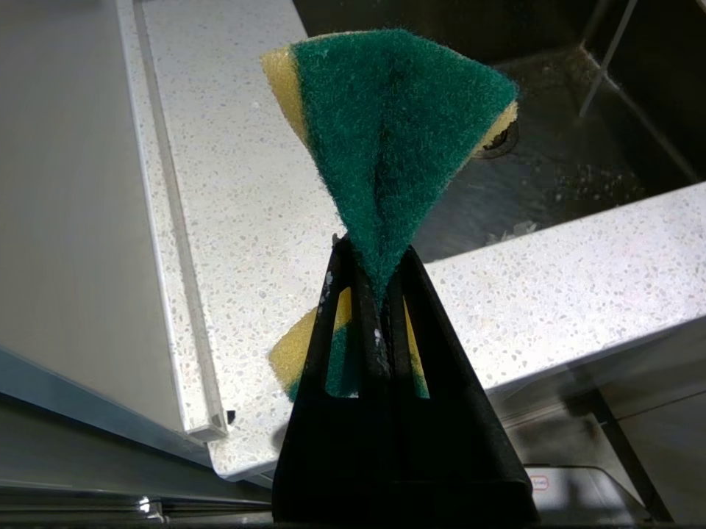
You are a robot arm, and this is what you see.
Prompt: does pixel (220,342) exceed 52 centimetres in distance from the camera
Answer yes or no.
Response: No.

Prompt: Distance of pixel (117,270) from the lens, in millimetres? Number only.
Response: 261

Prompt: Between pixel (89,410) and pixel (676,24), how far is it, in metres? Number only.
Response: 0.821

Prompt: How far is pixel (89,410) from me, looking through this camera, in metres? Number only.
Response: 0.197

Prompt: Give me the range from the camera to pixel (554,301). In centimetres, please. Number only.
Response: 34.7

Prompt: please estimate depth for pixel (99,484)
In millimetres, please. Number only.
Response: 222

